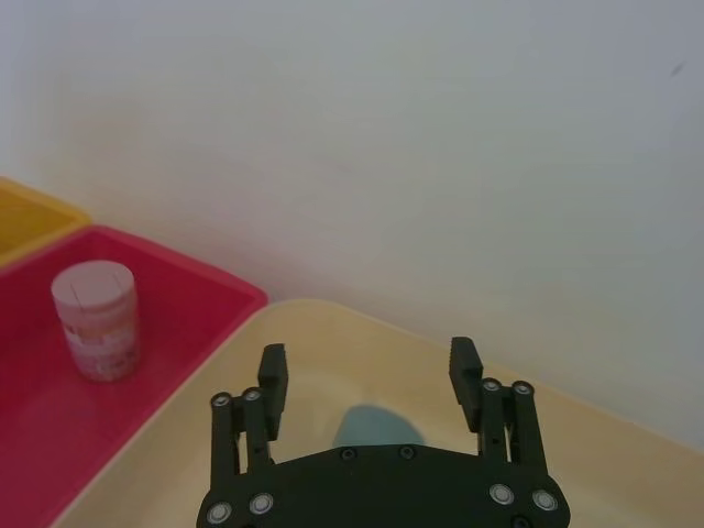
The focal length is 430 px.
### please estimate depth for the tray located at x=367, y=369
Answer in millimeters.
342 millimeters

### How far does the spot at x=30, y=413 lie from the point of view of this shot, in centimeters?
29.1 centimeters

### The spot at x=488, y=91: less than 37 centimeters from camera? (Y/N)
Y

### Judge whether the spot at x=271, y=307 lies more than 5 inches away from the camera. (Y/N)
Y

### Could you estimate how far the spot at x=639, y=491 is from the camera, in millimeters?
297 millimeters

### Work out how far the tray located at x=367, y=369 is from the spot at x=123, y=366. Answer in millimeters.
185 millimeters

